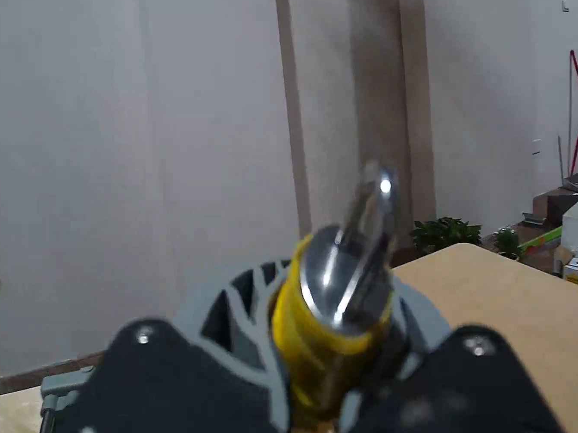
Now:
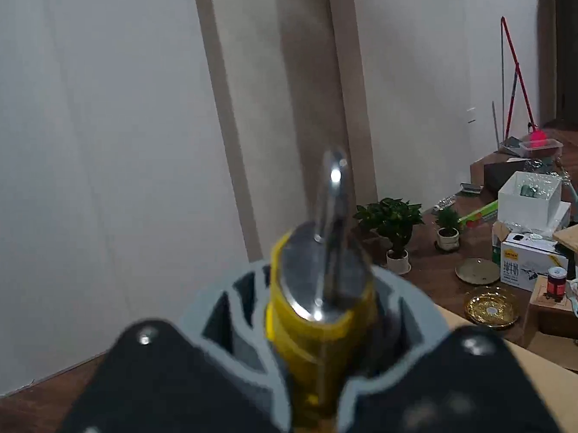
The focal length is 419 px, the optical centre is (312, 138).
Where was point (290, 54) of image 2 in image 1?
[359, 65]
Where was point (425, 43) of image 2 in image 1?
[492, 66]
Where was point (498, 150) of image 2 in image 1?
[562, 186]
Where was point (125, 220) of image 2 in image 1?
[191, 203]
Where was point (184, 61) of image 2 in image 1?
[260, 59]
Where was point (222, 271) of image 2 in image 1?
hidden
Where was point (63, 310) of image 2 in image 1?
[118, 288]
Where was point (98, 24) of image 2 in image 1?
[187, 16]
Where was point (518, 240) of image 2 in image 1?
out of view
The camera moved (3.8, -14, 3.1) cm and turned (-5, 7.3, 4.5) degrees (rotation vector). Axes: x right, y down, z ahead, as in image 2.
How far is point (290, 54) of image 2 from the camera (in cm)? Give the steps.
Same point in image 1: (359, 65)
Lens distortion: small
Corrected for the turn = (359, 65) rotated by (5, -7.3, -4.5) degrees = (298, 26)
Parallax in y = 26 - 54 = -28 px
Pixels from centre = 26 - 138 = -112 px
Depth = (focal length * move down - pixels from centre * move ahead) / parallax = (419 * (-14) - (-112) * 3.1) / (-28) = (-5866 - (-347.2)) / (-28) = -5518.8 / (-28) = 197.1 cm
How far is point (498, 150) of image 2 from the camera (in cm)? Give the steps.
Same point in image 1: (562, 186)
Lens distortion: too large to triangulate
Depth by eye: about 323.0 cm
